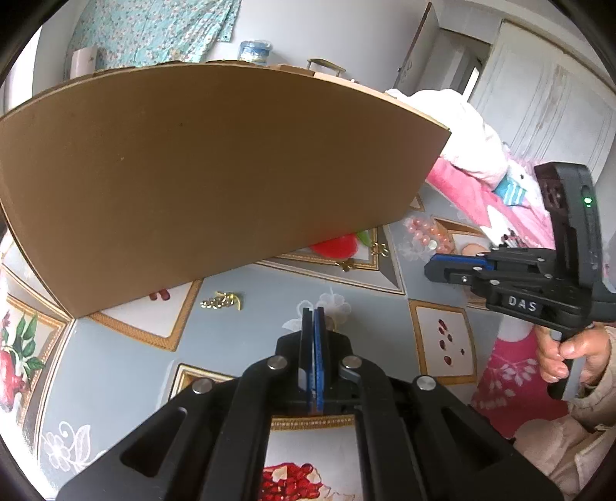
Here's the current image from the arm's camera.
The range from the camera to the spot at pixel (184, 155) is 0.070m.
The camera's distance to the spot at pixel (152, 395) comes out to 0.079m.
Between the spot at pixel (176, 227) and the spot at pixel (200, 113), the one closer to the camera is the spot at pixel (200, 113).
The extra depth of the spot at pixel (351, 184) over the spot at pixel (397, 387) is 0.069m.
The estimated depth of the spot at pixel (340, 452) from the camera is 0.085m.
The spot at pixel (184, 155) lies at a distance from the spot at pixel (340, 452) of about 0.143m.
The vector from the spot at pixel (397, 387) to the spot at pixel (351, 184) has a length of 0.116m.
